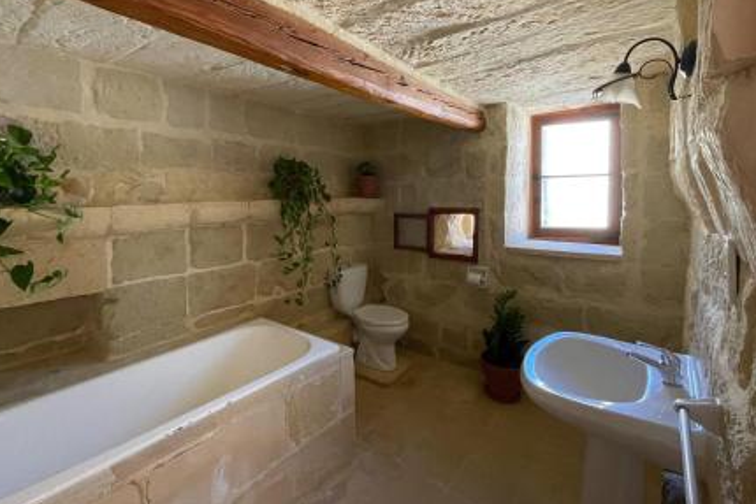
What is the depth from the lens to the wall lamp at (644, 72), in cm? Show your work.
Edges: (591, 92), (690, 94)
Actual span parallel to the image plane ≈ 31.1 cm
Apparent span = √((690 - 591)² + (94 - 92)²) = 99 px
Focal length ≈ 350 px
Distance = focal length × actual span / apparent span = 350 × 31.1 / 99 = 109.9 cm
